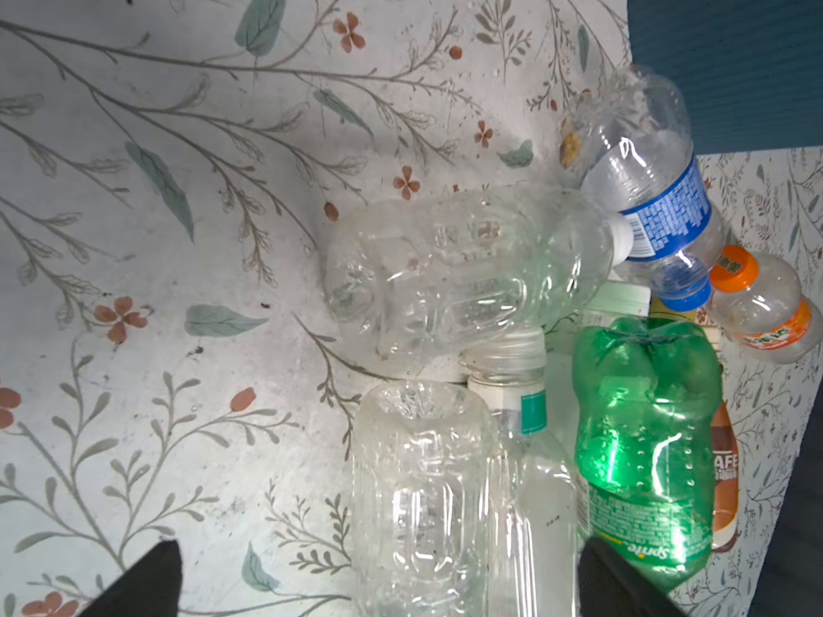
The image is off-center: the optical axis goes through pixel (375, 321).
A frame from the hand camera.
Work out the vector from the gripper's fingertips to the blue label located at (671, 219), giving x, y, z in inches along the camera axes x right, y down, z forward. (6.3, -4.2, 5.2)
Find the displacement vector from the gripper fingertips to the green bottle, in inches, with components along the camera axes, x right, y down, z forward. (4.8, -1.1, 3.6)
